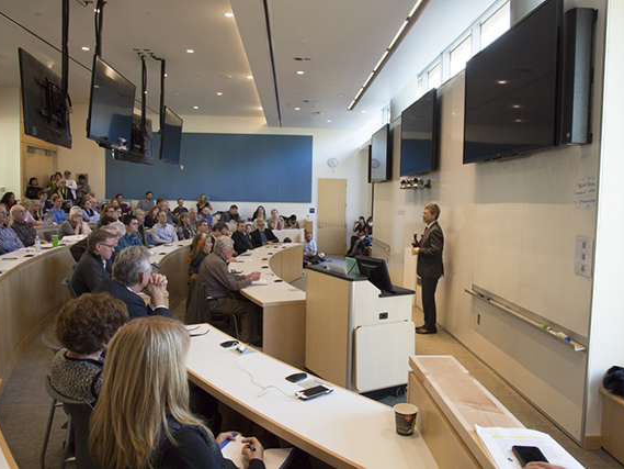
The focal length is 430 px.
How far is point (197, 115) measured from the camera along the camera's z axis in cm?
1333

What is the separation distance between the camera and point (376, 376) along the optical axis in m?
3.35

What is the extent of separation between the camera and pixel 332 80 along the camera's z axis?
7.39 metres

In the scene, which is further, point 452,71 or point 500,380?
point 452,71

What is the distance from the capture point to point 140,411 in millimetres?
1268

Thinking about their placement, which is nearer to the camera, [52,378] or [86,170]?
[52,378]

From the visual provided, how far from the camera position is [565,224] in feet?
10.0

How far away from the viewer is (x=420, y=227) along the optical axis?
6.62m

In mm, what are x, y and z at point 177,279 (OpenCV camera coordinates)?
(-2216, 740, 7051)

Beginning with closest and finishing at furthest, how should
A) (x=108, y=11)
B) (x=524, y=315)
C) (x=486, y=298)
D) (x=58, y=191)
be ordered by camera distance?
(x=524, y=315) → (x=486, y=298) → (x=108, y=11) → (x=58, y=191)

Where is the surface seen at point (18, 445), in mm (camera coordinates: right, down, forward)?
(-1929, 1383, 2832)

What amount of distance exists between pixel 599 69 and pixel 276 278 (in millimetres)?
3648

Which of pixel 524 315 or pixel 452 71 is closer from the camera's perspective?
pixel 524 315

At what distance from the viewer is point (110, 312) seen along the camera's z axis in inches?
76.5

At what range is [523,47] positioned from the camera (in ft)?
11.1

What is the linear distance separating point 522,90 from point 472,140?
39.2 inches

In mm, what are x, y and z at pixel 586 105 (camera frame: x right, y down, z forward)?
(1828, -855, 2809)

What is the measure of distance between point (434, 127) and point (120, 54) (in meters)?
5.32

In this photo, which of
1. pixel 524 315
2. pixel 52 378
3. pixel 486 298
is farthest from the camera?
pixel 486 298

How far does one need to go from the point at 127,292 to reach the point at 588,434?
10.7 feet

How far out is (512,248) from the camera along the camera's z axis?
3819mm

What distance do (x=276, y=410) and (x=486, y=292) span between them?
3.08 m

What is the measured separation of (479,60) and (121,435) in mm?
4348
